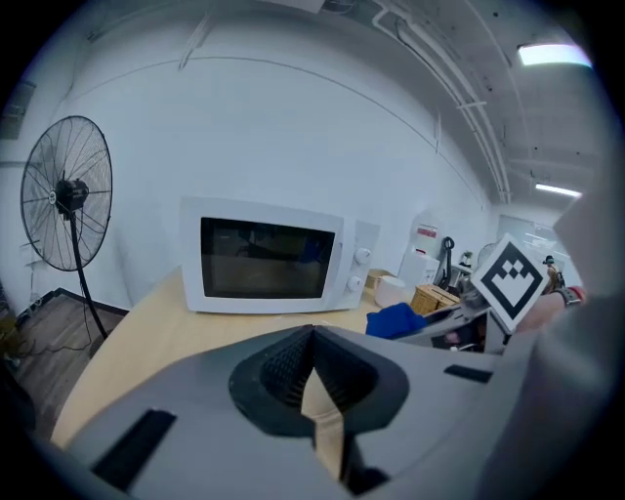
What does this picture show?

It shows a gripper's view of a white microwave on a wooden table in a white-walled room, with a large black fan to one side.

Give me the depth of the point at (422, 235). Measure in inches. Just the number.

52.0

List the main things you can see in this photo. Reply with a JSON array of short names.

["white microwave", "black standing fan", "wooden tabletop", "blue cloth-like item", "black-and-white square marker", "gripper", "ceiling lights", "white wall"]

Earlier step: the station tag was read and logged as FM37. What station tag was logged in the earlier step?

FM37

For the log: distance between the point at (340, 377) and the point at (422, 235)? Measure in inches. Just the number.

66.4

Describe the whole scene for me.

A white microwave with its door closed sits on a light wooden table against a white wall, with a black standing fan off to the left. On the right there is a blue item, a black-and-white square marker and an assortment of other things. A grey and black gripper fills the bottom of the view, and lights are on along the ceiling.

